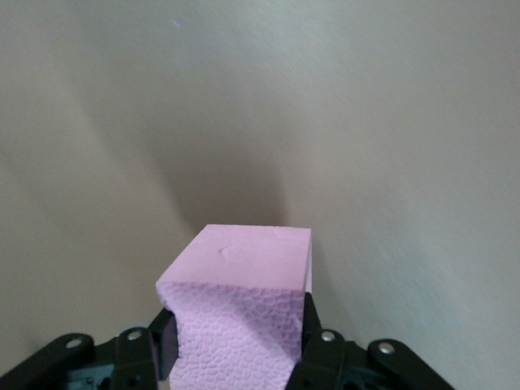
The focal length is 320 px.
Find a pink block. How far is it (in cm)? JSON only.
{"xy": [233, 288], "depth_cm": 12.1}
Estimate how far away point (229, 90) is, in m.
0.209
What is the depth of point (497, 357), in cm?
22.5
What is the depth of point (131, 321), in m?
0.265
